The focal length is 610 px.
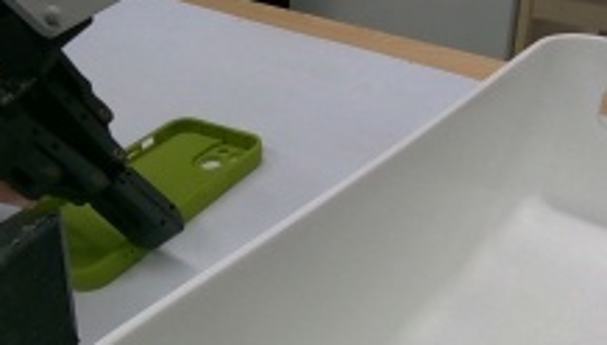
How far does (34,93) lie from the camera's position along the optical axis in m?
0.277

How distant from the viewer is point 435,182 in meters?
0.230

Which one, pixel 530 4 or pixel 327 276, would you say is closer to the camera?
pixel 327 276

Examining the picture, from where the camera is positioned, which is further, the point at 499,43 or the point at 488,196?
the point at 499,43

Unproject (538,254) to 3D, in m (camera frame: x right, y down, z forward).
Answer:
(0.114, 0.040, 0.290)

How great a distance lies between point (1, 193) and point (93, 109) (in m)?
0.056

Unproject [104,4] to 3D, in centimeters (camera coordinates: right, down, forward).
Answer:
(-7.9, -6.7, 24.4)

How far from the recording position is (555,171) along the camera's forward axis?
12.16 inches

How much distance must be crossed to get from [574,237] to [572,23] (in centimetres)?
132.4

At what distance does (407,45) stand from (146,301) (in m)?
0.412

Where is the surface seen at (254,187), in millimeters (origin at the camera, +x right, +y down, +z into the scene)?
(-28, 9, 357)

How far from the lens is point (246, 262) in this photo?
15.9 centimetres

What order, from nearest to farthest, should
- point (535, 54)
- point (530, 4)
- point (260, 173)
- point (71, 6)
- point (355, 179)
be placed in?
point (355, 179) < point (71, 6) < point (535, 54) < point (260, 173) < point (530, 4)

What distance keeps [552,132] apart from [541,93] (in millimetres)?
25

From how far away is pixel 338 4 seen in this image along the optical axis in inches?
71.28

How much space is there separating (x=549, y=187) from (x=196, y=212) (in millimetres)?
190

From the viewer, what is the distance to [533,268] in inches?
11.13

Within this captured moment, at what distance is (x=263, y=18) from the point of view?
67.7cm

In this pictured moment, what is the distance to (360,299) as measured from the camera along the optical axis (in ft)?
0.703

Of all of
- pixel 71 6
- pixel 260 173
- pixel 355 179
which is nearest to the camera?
pixel 355 179

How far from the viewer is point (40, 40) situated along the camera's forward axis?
0.245 metres

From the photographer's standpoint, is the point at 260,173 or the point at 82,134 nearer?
the point at 82,134

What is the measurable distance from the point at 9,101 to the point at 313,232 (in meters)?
0.155
